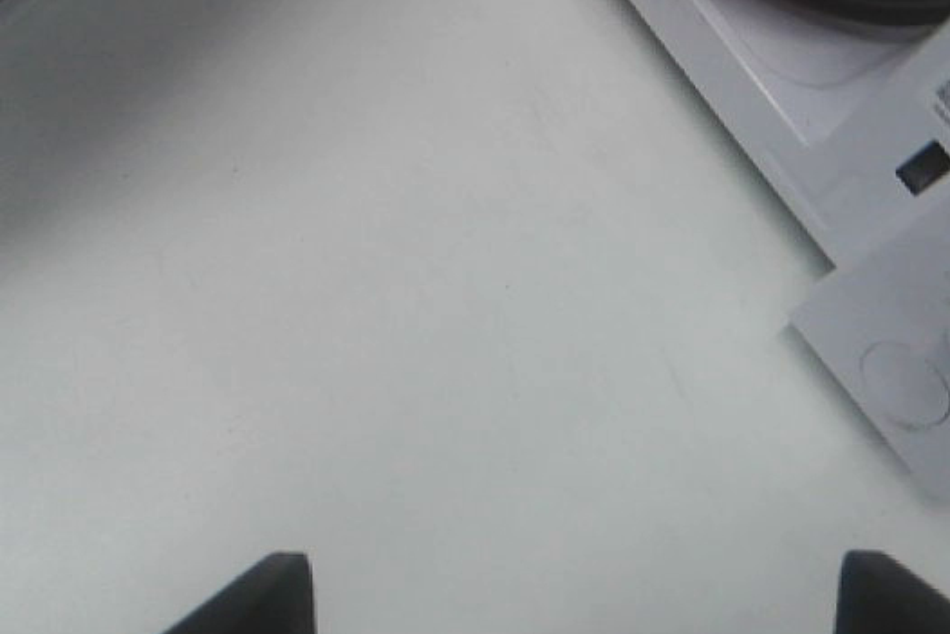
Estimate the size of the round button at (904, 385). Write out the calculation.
Physical size ~ 3.5 cm
Edges: (871, 347), (937, 423)
Apparent size = sqrt((937 - 871)**2 + (423 - 347)**2) = 101 px
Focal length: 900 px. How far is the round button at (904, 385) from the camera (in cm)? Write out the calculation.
Distance from the camera = focal length * physical size / apparent size = 900 * 3.5 / 101 = 31.2 cm
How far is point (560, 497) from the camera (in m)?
0.323
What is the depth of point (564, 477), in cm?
32.5
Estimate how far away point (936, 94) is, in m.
0.271
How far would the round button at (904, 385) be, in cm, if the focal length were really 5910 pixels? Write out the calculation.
Distance from the camera = focal length * physical size / apparent size = 5910 * 3.5 / 101 = 204.8 cm
